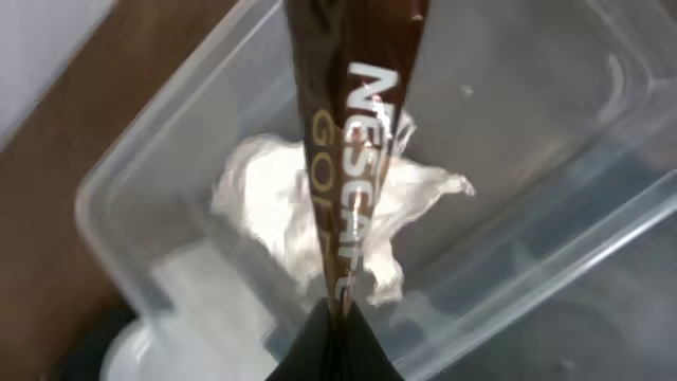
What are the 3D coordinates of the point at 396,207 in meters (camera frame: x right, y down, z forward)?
(0.040, 0.012, 0.224)

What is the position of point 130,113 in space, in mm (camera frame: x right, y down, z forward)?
(-176, -65, 293)

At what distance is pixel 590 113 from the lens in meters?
0.221

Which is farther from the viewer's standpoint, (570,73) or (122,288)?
(122,288)

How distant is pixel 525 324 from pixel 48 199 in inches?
16.58

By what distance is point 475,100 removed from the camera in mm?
234

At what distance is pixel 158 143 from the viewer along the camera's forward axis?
29.1 centimetres

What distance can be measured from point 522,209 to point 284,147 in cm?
17.1

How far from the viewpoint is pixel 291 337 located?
0.267 m

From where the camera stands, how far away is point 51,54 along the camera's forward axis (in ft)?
0.933

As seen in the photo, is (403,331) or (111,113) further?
(111,113)

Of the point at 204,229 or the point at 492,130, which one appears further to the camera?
the point at 204,229

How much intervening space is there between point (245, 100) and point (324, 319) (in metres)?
0.225

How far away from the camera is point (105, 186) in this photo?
1.003 feet

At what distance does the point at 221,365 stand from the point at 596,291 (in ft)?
0.959

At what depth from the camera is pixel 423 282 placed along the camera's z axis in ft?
0.830

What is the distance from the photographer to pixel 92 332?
32.0 cm

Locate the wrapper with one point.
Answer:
(354, 159)
